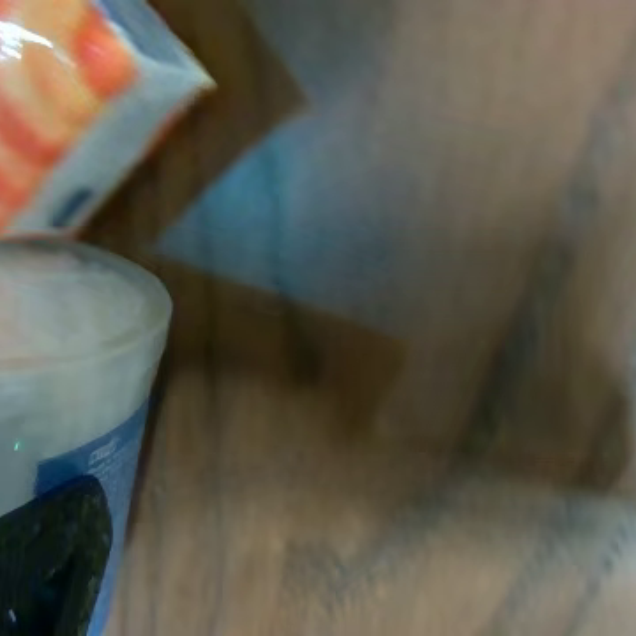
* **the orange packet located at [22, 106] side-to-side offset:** Left by 7 cm
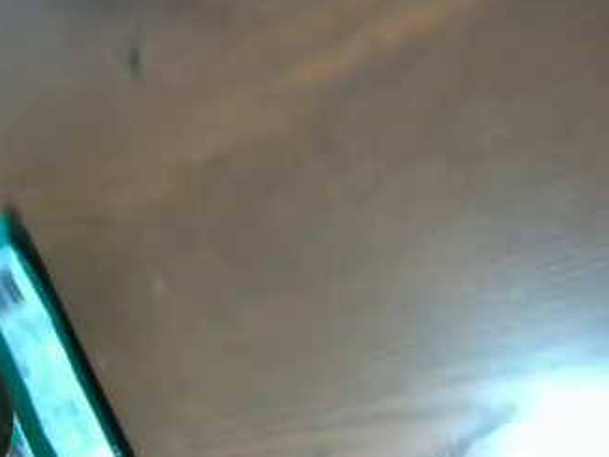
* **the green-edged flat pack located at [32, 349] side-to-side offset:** Left by 20 cm
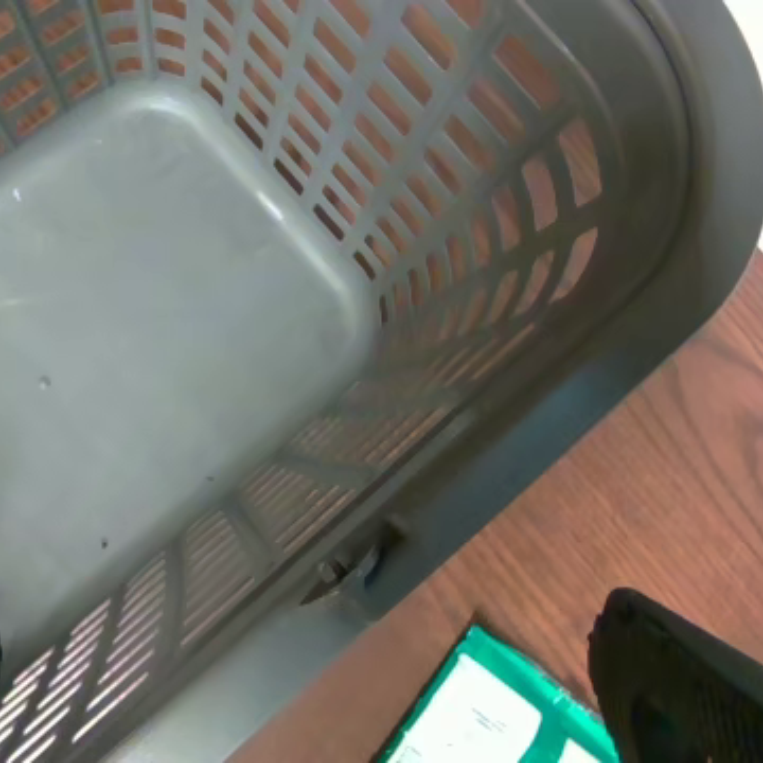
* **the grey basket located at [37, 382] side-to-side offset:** Left by 15 cm
